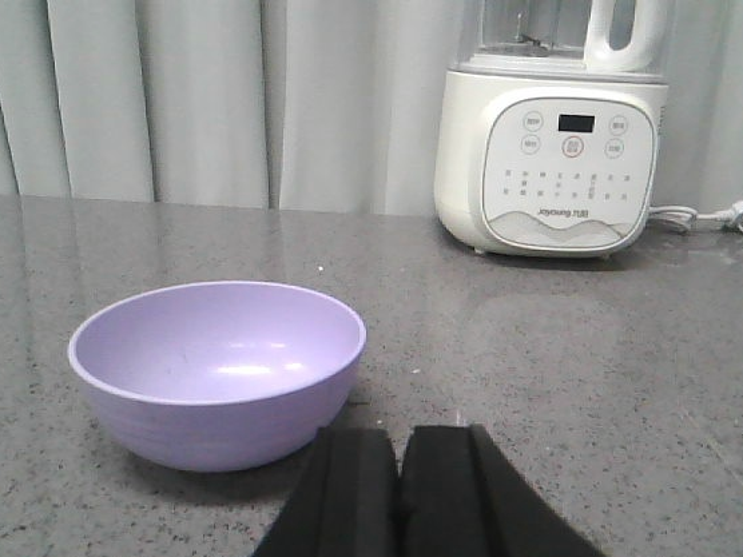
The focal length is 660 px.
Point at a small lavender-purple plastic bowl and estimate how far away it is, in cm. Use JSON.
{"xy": [207, 377], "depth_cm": 36.3}
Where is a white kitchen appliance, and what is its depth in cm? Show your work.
Pixel: (555, 92)
Edges: (442, 115), (658, 132)
Apparent size = sqrt((658 - 442)^2 + (132 - 115)^2) = 217 px
True size: about 19.6 cm
Distance = focal length * true size / apparent size = 660 * 19.6 / 217 = 59.6 cm
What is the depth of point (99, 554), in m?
0.26
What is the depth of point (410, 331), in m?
0.47
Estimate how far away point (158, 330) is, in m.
0.35
